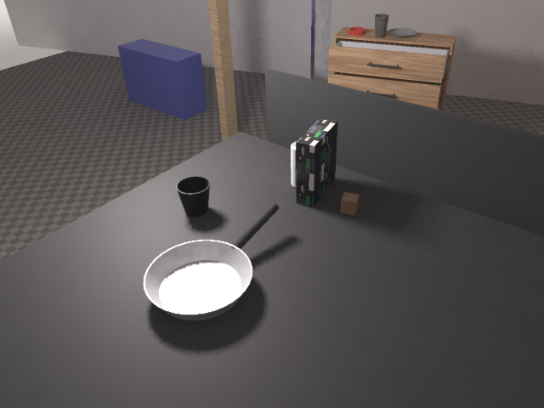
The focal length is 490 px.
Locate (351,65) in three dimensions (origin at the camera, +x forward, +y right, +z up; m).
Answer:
(2.668, 0.437, 0.764)

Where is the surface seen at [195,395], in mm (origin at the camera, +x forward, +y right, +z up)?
(877, -139, -346)

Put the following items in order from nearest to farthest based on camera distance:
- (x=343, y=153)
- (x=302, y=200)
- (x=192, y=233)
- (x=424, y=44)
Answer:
(x=192, y=233), (x=302, y=200), (x=343, y=153), (x=424, y=44)

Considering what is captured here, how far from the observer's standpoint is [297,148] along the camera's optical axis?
1.271 metres

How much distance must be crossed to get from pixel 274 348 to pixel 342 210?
0.489 m

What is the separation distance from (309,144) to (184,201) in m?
0.368

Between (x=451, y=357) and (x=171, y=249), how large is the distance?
2.136 feet

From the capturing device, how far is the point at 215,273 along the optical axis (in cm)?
113.8

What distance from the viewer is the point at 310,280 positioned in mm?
1115

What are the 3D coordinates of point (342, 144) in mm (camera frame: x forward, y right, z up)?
(1706, 249, 210)

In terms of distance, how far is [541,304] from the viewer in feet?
3.384

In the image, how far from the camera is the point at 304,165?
50.77 inches

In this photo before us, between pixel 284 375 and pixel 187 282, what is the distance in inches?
13.04

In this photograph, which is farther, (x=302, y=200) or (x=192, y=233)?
(x=302, y=200)

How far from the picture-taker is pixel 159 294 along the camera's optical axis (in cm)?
108.6

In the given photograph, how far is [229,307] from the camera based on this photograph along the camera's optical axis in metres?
1.026

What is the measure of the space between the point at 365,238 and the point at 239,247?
32.6 cm

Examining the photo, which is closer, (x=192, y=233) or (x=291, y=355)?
(x=291, y=355)

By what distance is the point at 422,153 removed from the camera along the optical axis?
4.990 feet

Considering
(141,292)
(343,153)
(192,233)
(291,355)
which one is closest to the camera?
(291,355)

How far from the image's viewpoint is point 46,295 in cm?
110.0
